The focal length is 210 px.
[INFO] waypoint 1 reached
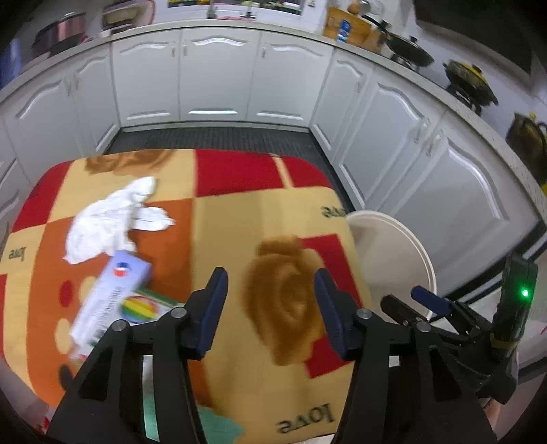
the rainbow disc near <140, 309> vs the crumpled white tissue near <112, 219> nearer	The rainbow disc
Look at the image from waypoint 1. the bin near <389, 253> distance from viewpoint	0.45 m
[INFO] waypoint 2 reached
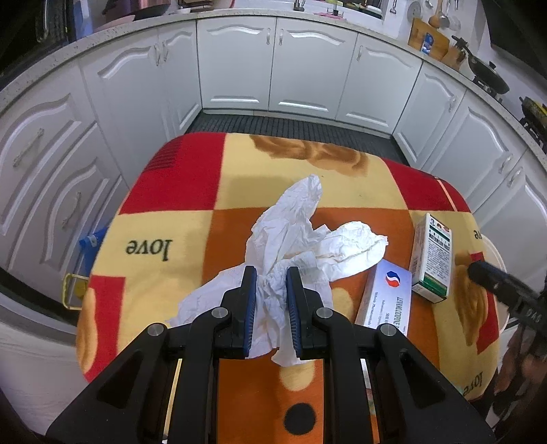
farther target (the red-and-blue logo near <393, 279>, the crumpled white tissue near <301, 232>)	The red-and-blue logo
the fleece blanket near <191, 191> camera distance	0.24 m
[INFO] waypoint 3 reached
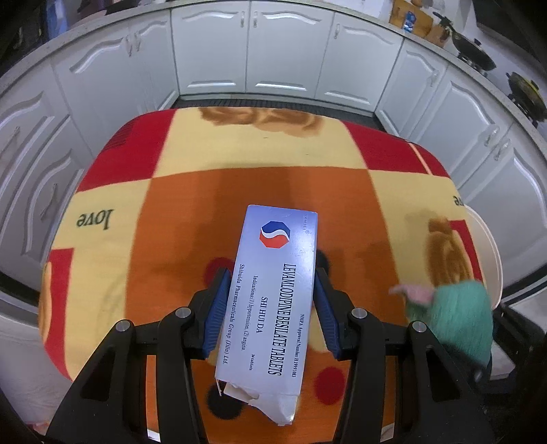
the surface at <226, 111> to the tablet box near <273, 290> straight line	0.27 m
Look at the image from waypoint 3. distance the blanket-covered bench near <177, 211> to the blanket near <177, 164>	0.07 m
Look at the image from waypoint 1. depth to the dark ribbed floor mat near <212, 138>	1.22 m
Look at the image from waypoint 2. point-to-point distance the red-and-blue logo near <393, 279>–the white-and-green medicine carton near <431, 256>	0.06 m
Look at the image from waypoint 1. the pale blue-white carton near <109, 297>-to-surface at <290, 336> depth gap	0.04 m
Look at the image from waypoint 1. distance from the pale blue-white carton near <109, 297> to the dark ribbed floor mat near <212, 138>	1.26 m
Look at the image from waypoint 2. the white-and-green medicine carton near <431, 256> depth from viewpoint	0.18 m
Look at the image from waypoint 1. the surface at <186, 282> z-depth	0.20 m
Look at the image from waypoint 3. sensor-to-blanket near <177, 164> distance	0.22 m
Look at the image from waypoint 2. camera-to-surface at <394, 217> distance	0.24 m
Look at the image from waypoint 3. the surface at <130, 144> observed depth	0.23 m
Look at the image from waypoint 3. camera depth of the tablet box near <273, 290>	0.11 m
